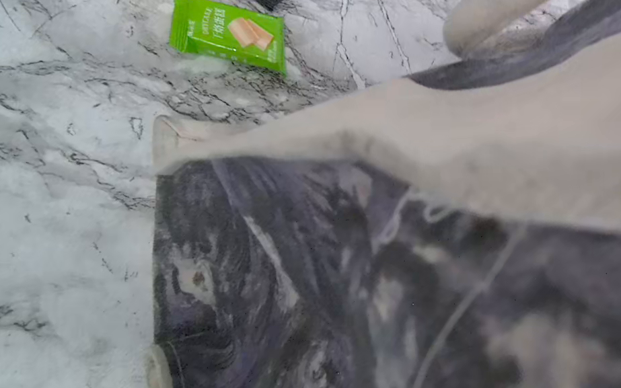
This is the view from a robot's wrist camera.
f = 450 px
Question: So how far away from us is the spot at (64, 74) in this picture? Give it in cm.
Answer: ~34.8 centimeters

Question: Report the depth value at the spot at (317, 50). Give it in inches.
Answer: ~15.4 inches

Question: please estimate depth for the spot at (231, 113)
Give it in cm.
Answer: ~35.5 centimeters

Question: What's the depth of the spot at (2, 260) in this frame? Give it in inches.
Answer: ~11.7 inches

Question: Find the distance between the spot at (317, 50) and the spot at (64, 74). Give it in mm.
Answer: ~179 millimeters

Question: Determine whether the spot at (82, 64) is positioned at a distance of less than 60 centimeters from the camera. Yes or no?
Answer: Yes

